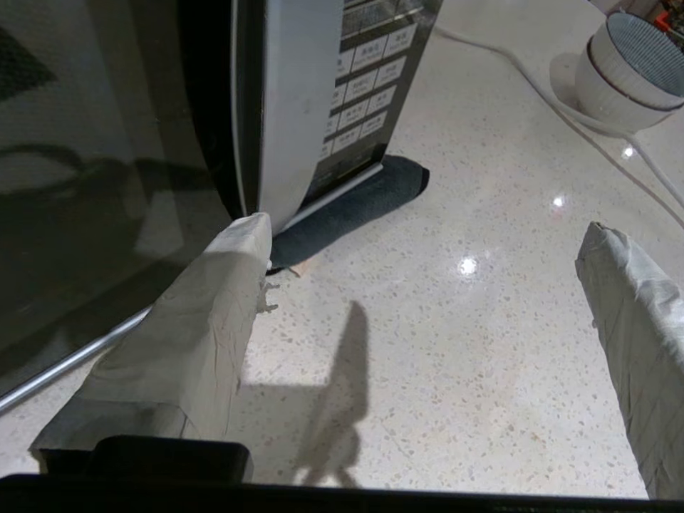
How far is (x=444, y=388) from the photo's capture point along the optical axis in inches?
11.70

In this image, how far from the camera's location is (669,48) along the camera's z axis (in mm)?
417

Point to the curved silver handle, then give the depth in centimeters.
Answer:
(295, 107), 18.1 centimeters

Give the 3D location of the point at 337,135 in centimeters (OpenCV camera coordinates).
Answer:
(-0.2, -6.8, 25.7)

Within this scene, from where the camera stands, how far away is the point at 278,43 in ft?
0.49

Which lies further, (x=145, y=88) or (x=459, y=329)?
(x=459, y=329)

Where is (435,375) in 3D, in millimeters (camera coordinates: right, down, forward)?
(63, 80, 301)

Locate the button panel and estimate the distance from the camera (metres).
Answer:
(366,78), 0.232 metres

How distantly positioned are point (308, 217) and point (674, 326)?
0.25 meters

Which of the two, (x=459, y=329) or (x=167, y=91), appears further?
(x=459, y=329)

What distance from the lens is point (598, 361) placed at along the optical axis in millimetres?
328

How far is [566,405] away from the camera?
30.5 centimetres

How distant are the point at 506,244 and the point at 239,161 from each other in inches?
9.60

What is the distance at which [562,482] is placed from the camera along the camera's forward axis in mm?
278

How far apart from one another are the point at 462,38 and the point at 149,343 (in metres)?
0.51

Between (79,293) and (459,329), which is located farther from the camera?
(459,329)

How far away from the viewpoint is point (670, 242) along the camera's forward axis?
0.41 meters

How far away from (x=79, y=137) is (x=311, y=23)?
8.6cm

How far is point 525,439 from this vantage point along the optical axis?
287 millimetres
